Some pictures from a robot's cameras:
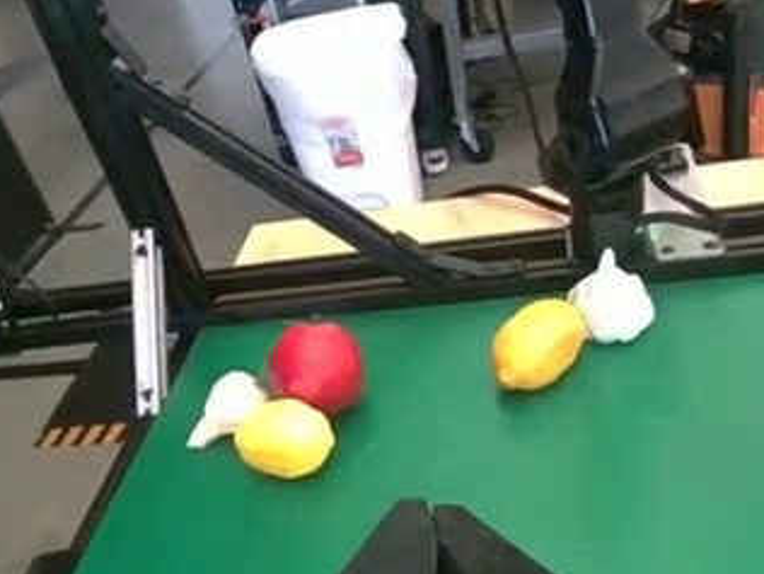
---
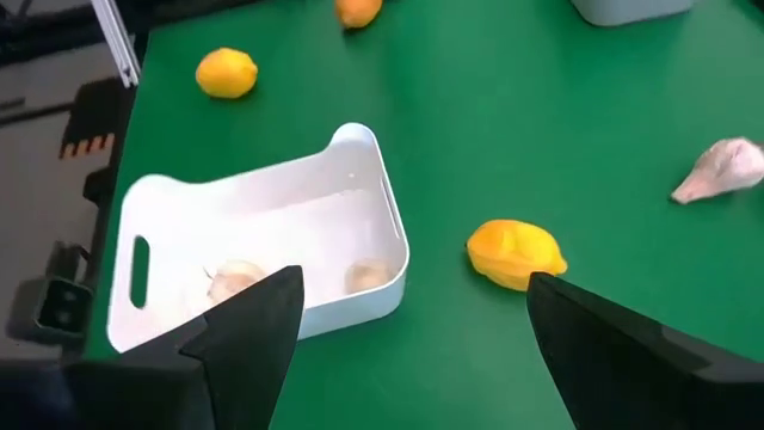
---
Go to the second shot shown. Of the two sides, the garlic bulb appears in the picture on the right.
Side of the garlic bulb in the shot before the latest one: left.
